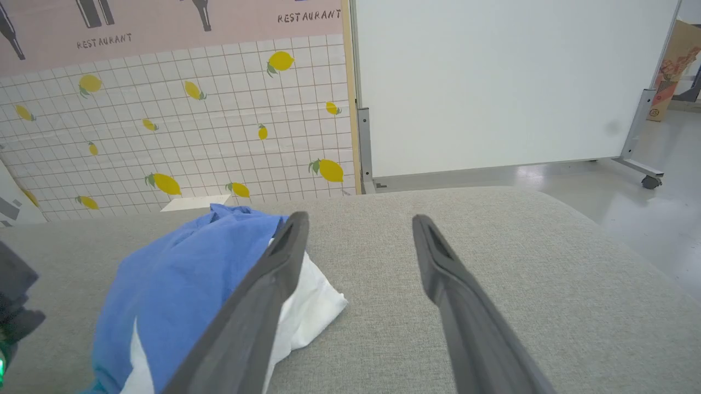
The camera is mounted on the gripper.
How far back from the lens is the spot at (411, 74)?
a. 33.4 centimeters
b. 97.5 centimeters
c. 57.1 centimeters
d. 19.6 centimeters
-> b
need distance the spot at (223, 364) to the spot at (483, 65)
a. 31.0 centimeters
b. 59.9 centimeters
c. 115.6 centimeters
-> c
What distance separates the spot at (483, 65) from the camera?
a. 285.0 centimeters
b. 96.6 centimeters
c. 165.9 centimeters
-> b
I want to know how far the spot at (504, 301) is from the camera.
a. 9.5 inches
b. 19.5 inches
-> a
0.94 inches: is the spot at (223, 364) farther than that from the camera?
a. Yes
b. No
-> a
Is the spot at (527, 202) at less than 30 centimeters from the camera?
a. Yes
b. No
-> b
